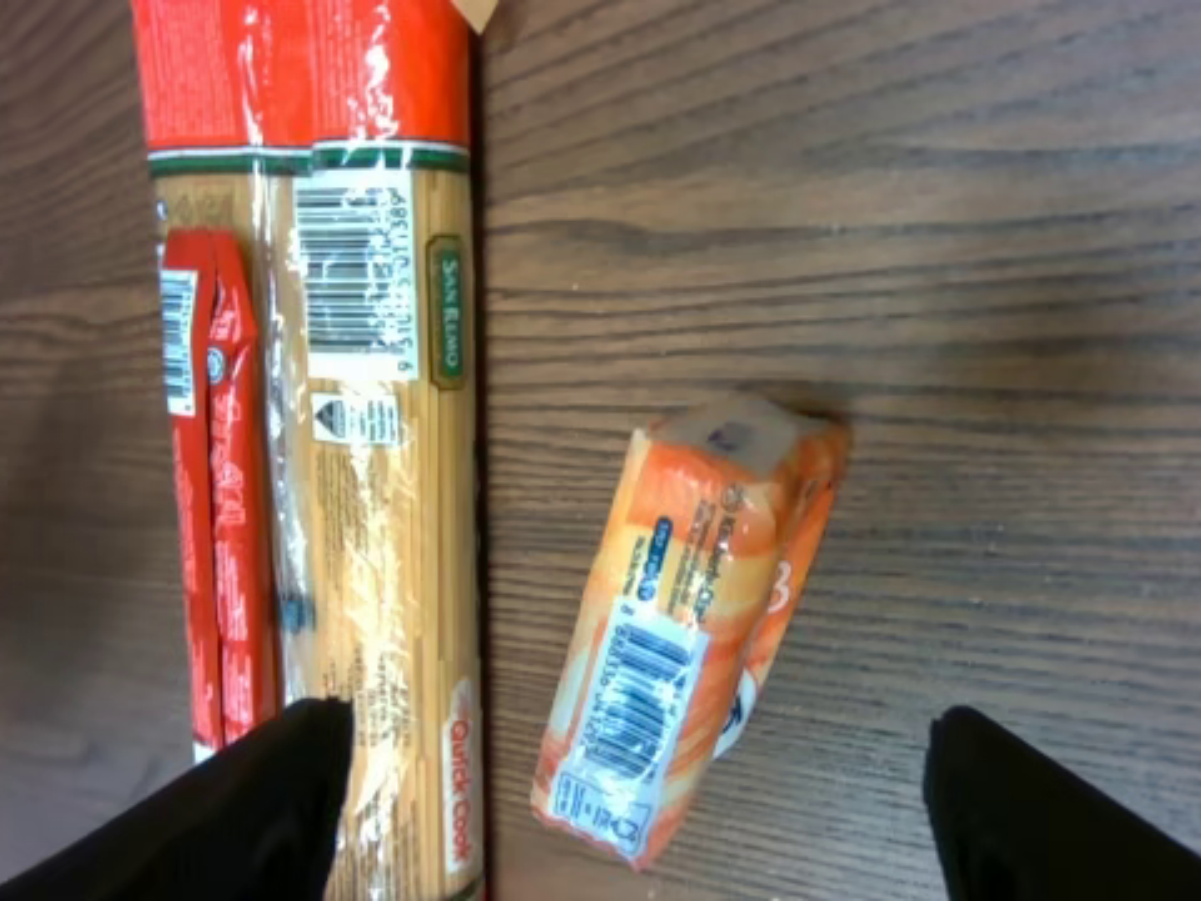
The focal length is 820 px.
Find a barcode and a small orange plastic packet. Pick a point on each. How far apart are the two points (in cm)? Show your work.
Barcode: pixel (178, 279), depth ≈ 18.1 cm
Small orange plastic packet: pixel (734, 466), depth ≈ 11.8 cm
Gap in the image plane ≈ 12.4 cm
Depth gap = 18.1 - 11.8 = 6.3 cm
Total distance = sqrt(gap in the image plane^2 + depth gap^2) = sqrt(12.4^2 + 6.3^2) = 13.9 cm
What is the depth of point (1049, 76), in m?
0.135
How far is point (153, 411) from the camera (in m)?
0.252
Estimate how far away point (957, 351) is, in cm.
14.8
